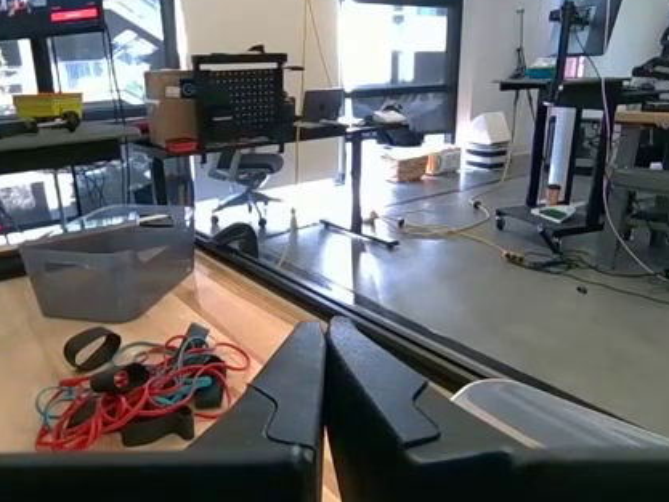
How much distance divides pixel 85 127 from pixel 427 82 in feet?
15.077

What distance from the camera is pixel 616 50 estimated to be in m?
3.679

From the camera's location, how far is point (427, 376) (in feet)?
1.462

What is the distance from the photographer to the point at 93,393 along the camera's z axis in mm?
381

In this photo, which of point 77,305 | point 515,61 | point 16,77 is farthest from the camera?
point 515,61

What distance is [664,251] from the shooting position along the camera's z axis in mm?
3284

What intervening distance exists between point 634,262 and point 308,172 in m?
2.229

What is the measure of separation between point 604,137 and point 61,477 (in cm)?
363.7

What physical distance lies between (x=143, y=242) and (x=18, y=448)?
343 mm

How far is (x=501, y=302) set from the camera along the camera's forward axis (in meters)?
2.669

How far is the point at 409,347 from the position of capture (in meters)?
0.465

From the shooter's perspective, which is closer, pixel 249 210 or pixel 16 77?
pixel 16 77

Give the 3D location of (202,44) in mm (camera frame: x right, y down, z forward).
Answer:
(-905, -1416, 3483)

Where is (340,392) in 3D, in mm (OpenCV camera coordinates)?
(1, 23, 84)

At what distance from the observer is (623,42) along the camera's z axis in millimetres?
3685

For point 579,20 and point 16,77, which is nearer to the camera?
point 16,77

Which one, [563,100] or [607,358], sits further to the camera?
[563,100]

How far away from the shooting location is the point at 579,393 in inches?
76.08

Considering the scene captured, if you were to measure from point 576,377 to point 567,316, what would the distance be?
1.797 ft

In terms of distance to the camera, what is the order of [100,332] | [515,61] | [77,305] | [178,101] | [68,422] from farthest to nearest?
[515,61], [178,101], [77,305], [100,332], [68,422]

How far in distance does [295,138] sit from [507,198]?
2467 mm

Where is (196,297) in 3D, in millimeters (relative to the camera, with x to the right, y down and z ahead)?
(-161, 54, 591)

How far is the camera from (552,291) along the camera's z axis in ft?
9.171
